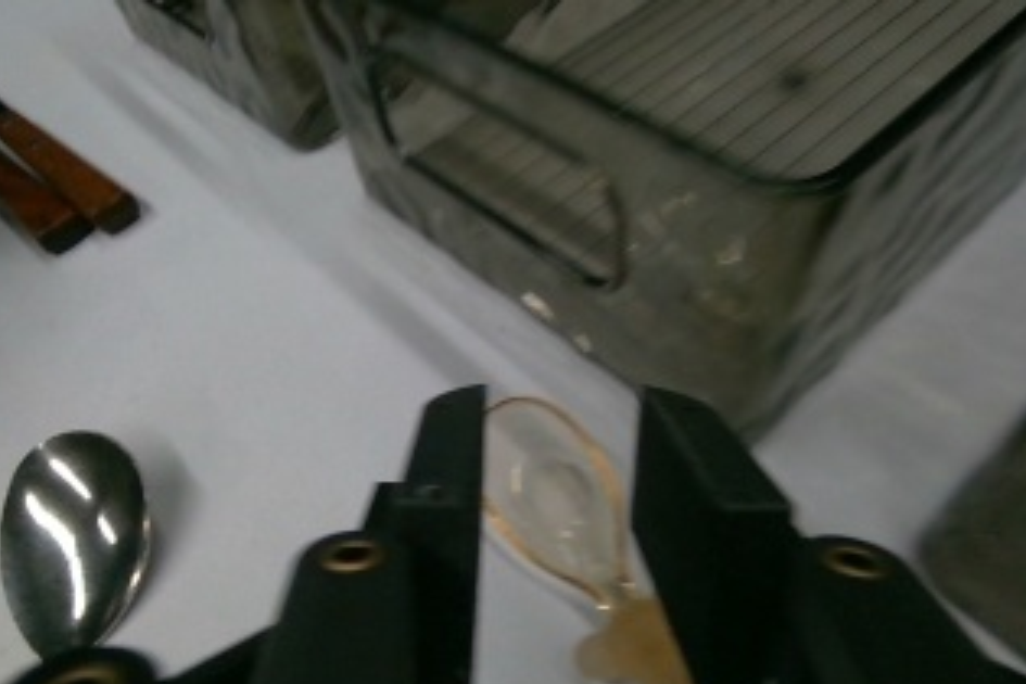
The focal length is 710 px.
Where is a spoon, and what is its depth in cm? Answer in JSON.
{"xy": [76, 526], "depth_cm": 15.9}
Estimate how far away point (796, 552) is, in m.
0.07
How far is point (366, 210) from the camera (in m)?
0.23
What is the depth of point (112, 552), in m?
0.16
